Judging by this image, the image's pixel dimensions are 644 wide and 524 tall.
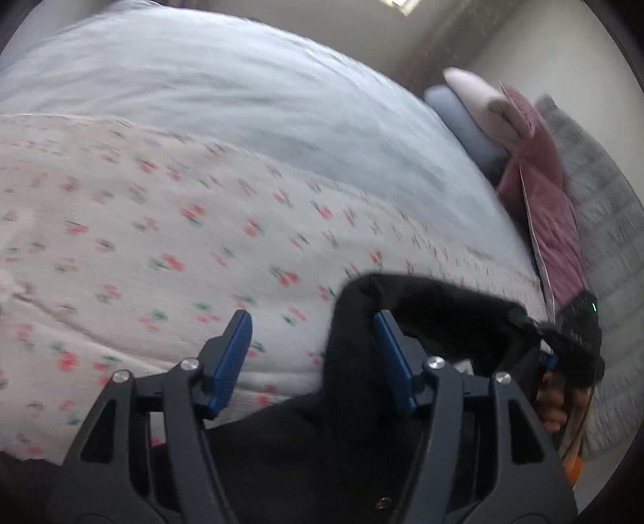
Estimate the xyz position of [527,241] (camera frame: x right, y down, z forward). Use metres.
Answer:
(0.699, -0.056, 0.590)

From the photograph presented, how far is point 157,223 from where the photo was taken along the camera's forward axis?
0.494 feet

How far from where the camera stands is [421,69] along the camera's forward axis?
1.47 metres

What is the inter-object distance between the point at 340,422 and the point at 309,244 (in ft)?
0.45

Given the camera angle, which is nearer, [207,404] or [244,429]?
[207,404]

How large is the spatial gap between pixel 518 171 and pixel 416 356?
90.9 centimetres

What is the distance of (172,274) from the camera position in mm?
140

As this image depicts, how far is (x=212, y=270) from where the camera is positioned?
154 mm

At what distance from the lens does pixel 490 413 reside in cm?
5.2

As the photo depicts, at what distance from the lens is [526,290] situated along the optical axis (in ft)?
1.30

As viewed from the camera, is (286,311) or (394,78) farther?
(394,78)

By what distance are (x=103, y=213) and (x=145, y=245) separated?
0.05 meters

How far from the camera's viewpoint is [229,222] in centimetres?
17.9

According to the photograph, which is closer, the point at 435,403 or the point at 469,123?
the point at 435,403

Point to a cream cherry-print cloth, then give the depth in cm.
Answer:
[169, 226], 15.4 cm

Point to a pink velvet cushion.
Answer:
[548,210]

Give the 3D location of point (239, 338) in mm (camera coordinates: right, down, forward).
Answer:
(-31, 33, 97)

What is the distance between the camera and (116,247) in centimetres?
12.8

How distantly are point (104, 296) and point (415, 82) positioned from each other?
7.487 ft
